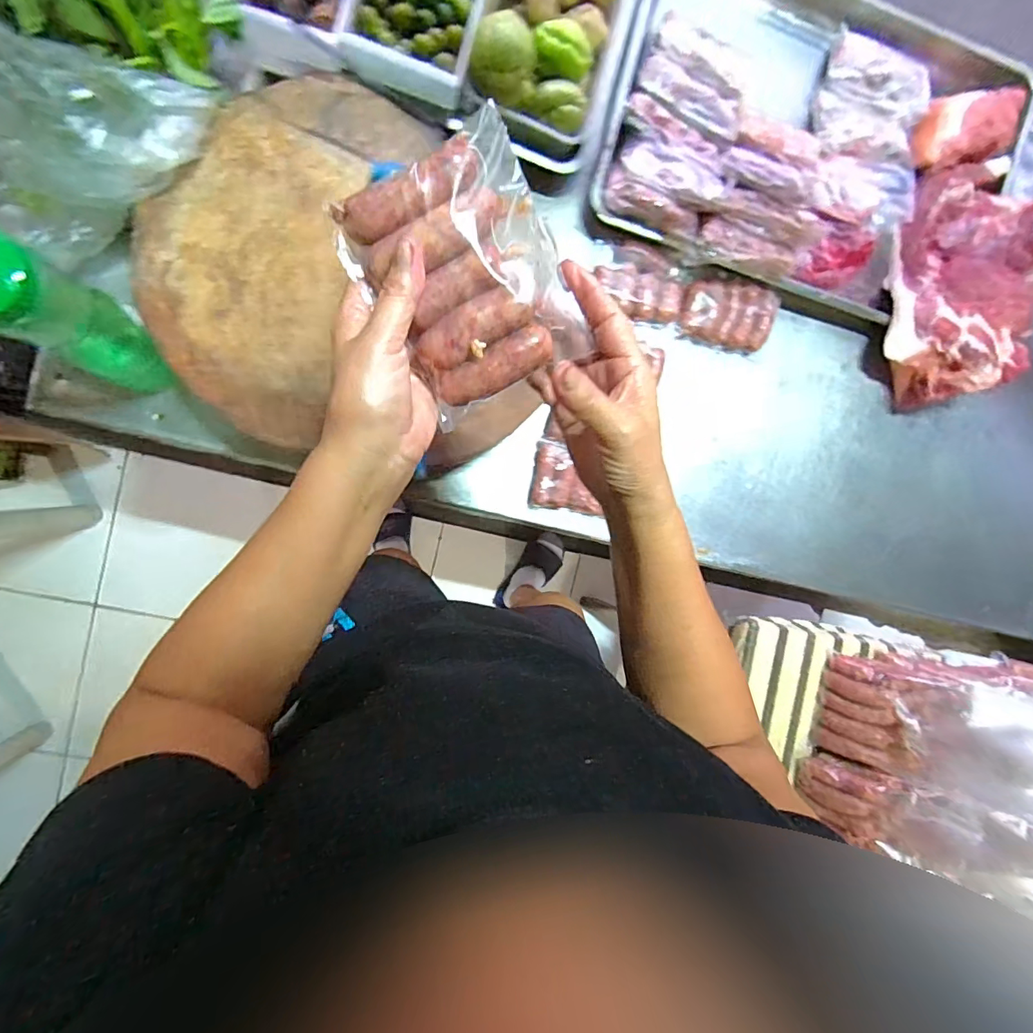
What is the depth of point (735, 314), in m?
0.679
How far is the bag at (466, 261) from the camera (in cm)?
29.4
